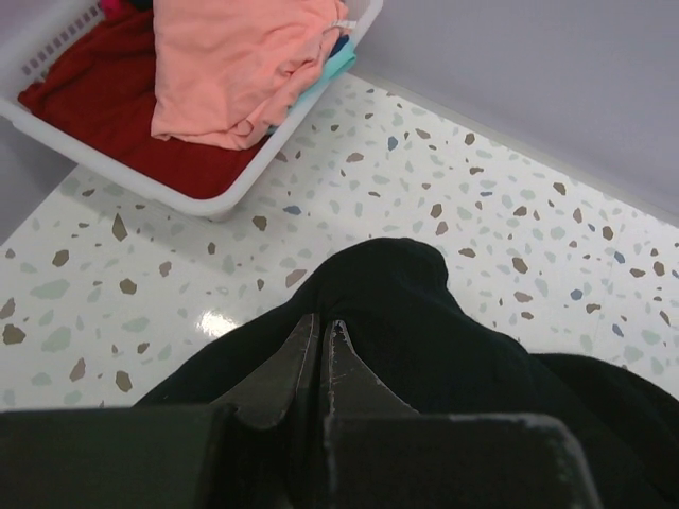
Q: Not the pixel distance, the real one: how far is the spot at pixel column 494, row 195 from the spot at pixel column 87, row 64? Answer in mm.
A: Approx. 467 millimeters
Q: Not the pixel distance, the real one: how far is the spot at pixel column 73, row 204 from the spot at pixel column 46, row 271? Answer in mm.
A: Approx. 78 millimeters
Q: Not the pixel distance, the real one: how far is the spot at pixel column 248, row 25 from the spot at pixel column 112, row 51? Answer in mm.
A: Approx. 143 millimeters
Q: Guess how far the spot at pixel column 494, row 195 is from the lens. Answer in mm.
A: Approx. 501 millimeters
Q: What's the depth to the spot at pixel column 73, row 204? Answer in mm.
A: Approx. 438 millimeters
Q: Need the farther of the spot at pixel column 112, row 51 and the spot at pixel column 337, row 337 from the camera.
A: The spot at pixel column 112, row 51
